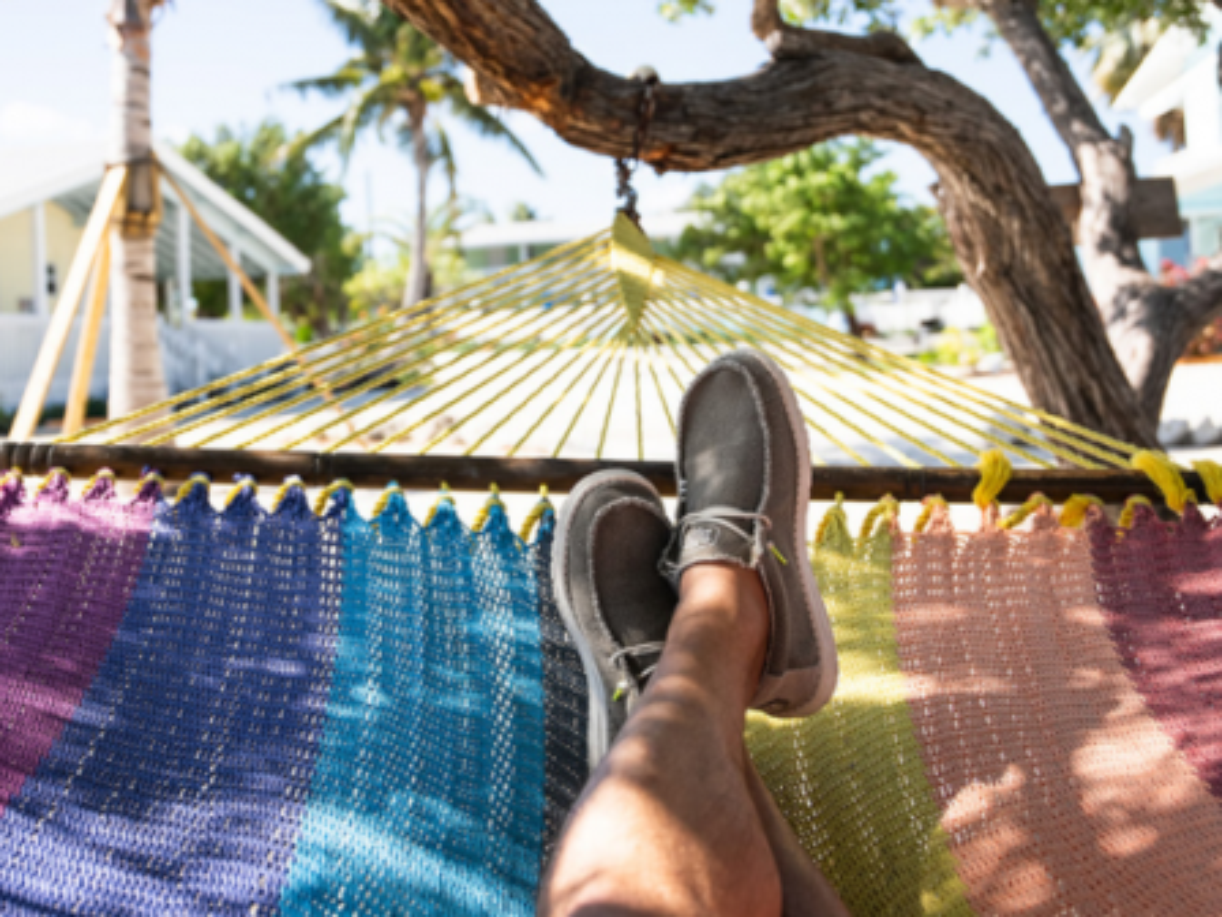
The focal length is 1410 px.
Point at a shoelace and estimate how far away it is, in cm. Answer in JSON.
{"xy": [726, 522], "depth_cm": 103.5}
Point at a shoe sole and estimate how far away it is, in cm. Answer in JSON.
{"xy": [803, 544], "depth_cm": 107.9}
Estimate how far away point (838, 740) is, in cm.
107.7
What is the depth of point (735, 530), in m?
1.033
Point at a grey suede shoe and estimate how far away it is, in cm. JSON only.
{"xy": [756, 517], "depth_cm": 103.6}
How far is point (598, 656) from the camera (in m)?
1.046
